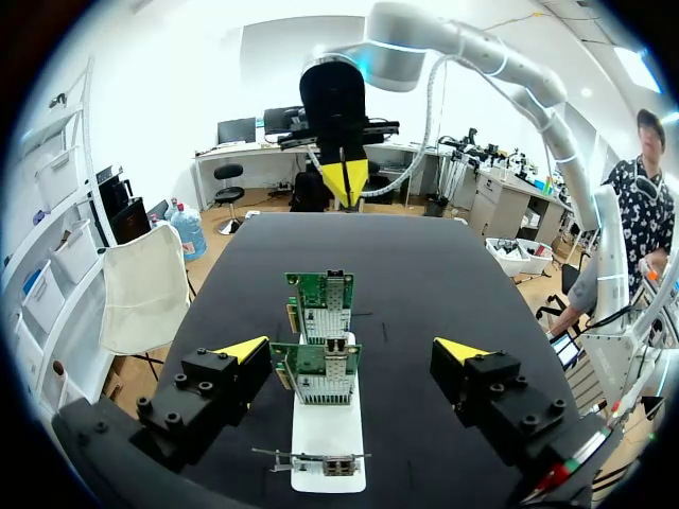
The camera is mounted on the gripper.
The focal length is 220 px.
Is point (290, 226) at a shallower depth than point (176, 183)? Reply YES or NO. YES
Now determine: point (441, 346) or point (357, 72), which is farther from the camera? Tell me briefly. Farther: point (357, 72)
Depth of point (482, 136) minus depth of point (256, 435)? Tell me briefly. Point (482, 136) is 212.4 cm farther back.
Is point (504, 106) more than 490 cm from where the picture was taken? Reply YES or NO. NO
